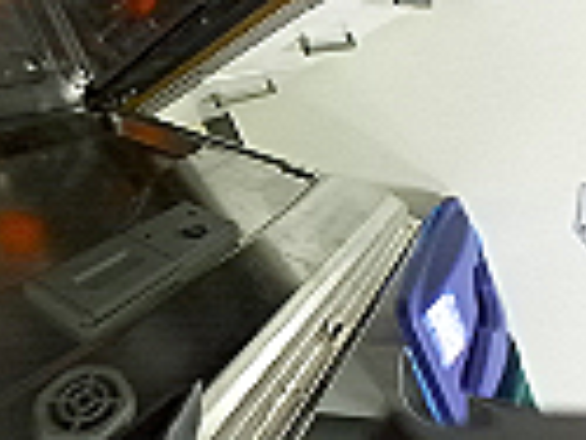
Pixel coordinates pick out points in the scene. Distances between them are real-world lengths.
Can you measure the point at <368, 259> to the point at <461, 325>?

0.41 m

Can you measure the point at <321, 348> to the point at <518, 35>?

0.85 m

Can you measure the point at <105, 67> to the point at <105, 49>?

0.03 m

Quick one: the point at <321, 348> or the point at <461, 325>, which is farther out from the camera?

The point at <461, 325>

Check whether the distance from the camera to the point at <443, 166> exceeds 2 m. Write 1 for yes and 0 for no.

0

